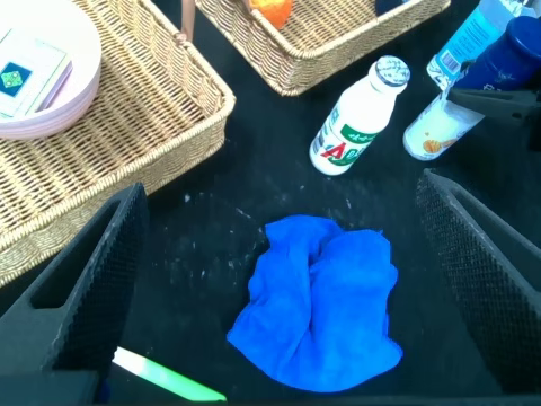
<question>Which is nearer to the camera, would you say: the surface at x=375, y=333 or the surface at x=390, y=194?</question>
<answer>surface at x=375, y=333</answer>
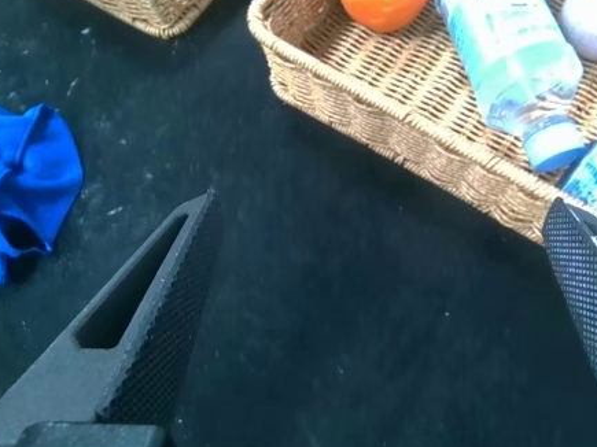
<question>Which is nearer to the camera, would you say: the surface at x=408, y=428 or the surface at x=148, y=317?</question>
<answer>surface at x=148, y=317</answer>
